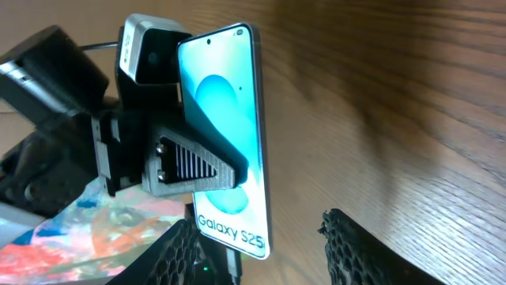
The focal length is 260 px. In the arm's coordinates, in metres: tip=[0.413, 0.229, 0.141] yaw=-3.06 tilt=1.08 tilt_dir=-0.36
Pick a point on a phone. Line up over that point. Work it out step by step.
Phone: at (218, 55)
Spot straight below the gripper: (442, 189)
Error right in the image ≈ -0.063 m
Error up in the image ≈ 0.083 m
Image right, in the arm's axes = (cos(yaw), sin(yaw)) = (cos(-3.06), sin(-3.06)) = (-0.997, -0.082)
Image up, in the arm's axes = (-sin(yaw), cos(yaw)) = (0.082, -0.997)
Move = error right × image right + error up × image up = -0.063 × (-0.997, -0.082) + 0.083 × (0.082, -0.997) = (0.070, -0.078) m
New position = tip + move = (0.413, 0.229) + (0.070, -0.078) = (0.483, 0.151) m
Distance to move = √(0.070² + (-0.078)²) = 0.105 m
Lined up before moving (within 0.02 m)? 0.105 ≥ 0.02, so no
